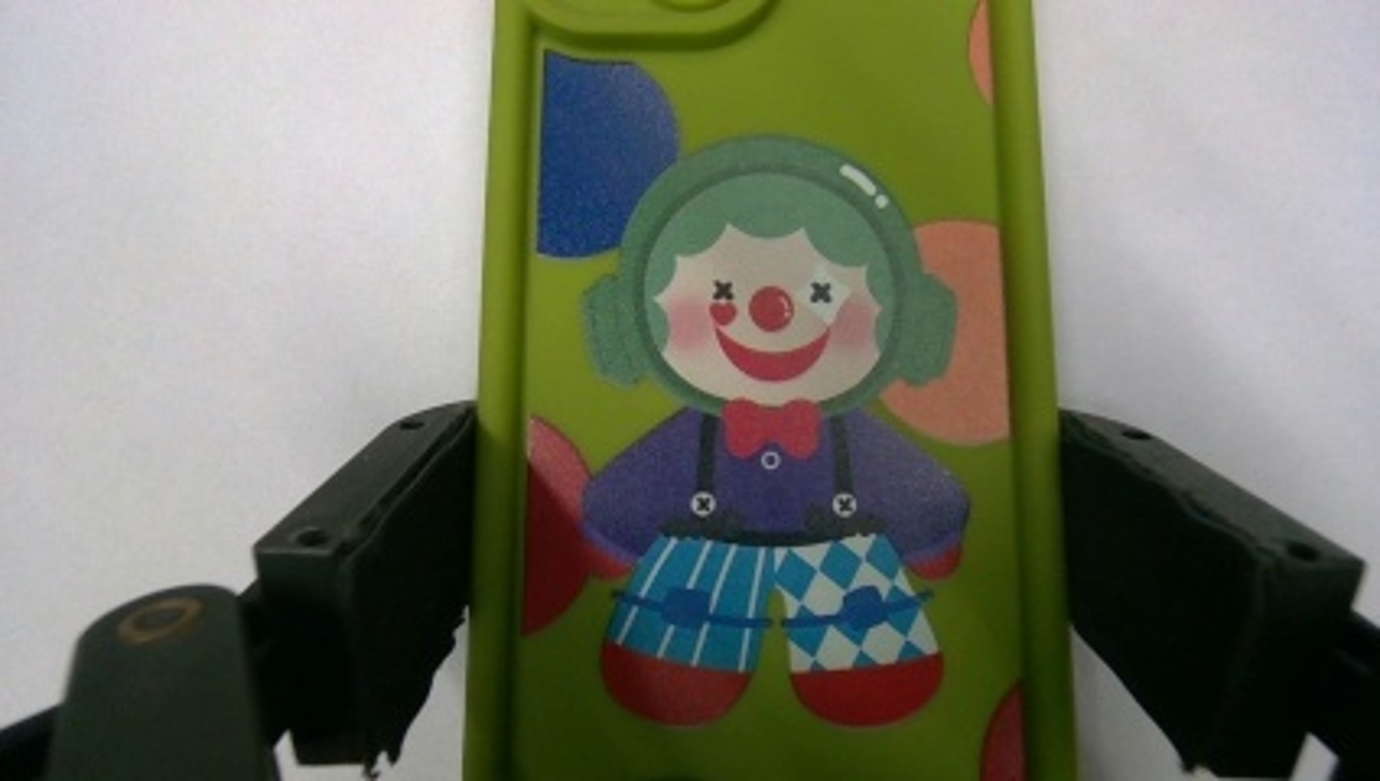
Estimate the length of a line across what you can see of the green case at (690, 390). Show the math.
Physical span ≈ 6.6 cm
Edge pixels: (480, 390), (1052, 390)
Span in the image = 1052 - 480 = 572 px
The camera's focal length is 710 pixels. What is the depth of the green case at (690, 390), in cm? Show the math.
Depth = focal length × physical span / span in the image = 710 × 6.6 / 572 = 8.2 cm
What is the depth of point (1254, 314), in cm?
10.4
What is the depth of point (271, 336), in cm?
10.6
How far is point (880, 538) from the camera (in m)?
0.080
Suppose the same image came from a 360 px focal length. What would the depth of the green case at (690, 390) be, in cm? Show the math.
Depth = focal length × physical span / span in the image = 360 × 6.6 / 572 = 4.2 cm
